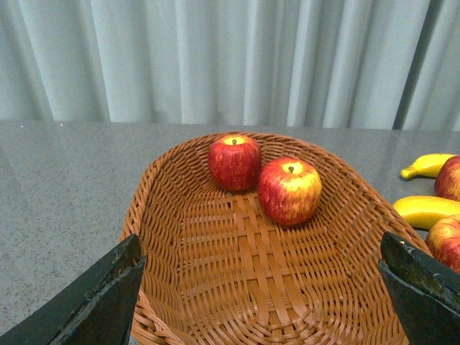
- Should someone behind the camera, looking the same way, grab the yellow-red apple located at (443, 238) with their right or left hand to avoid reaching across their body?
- Right.
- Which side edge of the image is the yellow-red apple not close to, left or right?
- Left.
